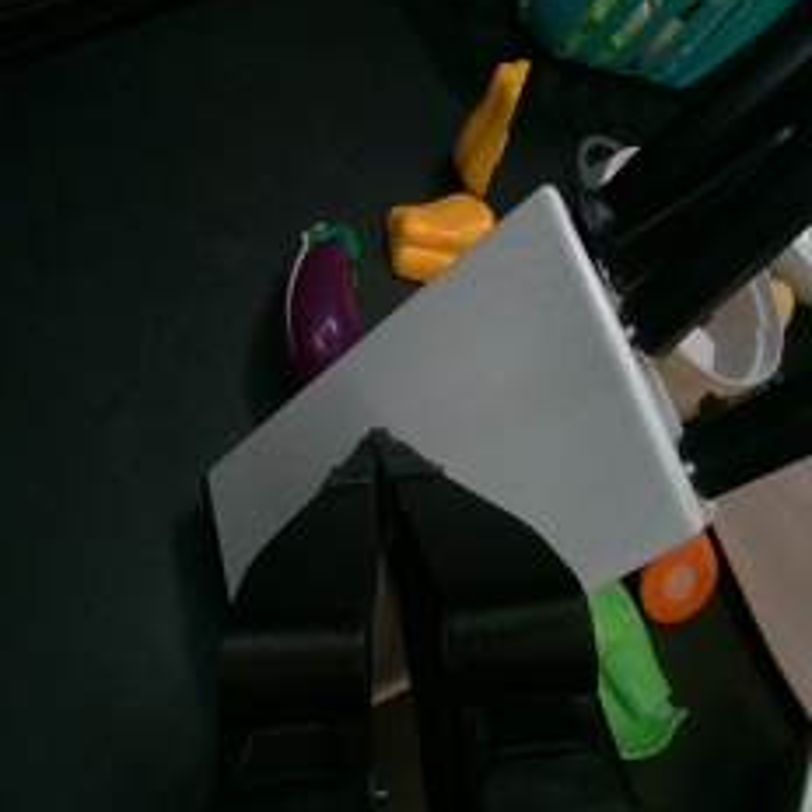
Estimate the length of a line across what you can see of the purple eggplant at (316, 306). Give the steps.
True span ≈ 3.0 cm
Opposite edges: (285, 306), (355, 306)
Span in pixels = 355 - 285 = 70 px
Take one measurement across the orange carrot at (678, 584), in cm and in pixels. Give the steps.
True span ≈ 3.6 cm
Opposite edges: (642, 604), (715, 564)
Span in pixels = √((715 - 642)² + (604 - 564)²) = 83 px
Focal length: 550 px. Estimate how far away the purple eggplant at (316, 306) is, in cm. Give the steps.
Distance = focal length × true span / span in pixels = 550 × 3.0 / 70 = 23.6 cm
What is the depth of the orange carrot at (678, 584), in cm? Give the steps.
Distance = focal length × true span / span in pixels = 550 × 3.6 / 83 = 23.9 cm
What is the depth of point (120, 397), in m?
0.221
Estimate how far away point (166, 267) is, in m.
0.249
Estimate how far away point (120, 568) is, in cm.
19.9
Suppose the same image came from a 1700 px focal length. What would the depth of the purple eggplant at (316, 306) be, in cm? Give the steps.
Distance = focal length × true span / span in pixels = 1700 × 3.0 / 70 = 72.9 cm
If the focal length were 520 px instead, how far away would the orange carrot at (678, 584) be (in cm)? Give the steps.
Distance = focal length × true span / span in pixels = 520 × 3.6 / 83 = 22.6 cm
